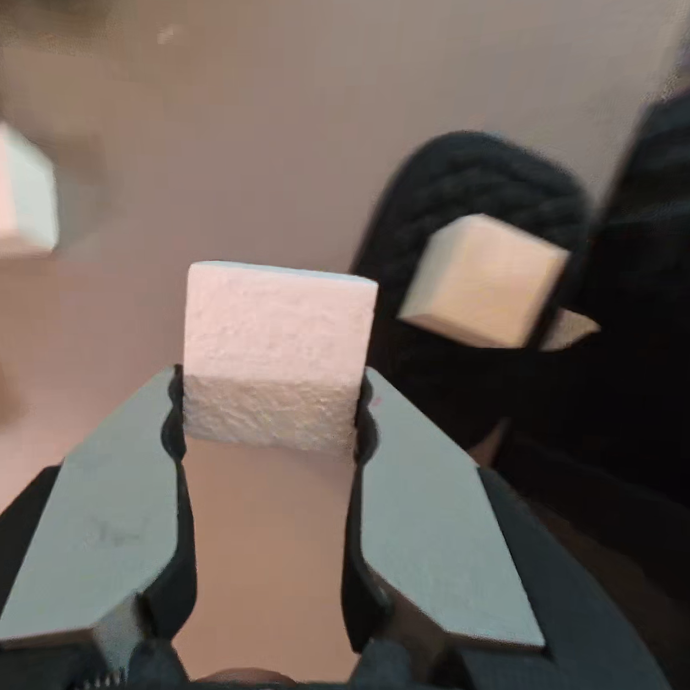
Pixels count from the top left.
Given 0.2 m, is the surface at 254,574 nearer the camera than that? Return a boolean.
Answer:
false
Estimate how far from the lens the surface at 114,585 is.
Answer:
0.058 m or so.
